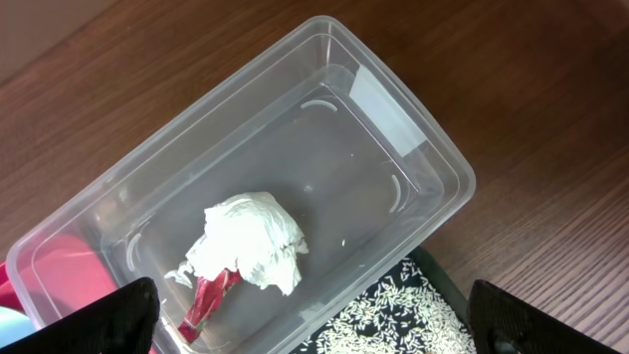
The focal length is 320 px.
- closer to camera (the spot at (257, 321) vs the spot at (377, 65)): the spot at (377, 65)
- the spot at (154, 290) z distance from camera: 95 millimetres
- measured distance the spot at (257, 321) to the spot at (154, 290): 248 millimetres
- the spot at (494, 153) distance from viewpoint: 342 millimetres
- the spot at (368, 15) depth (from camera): 371 millimetres
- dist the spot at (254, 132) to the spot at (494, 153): 256 millimetres
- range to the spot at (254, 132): 345 millimetres
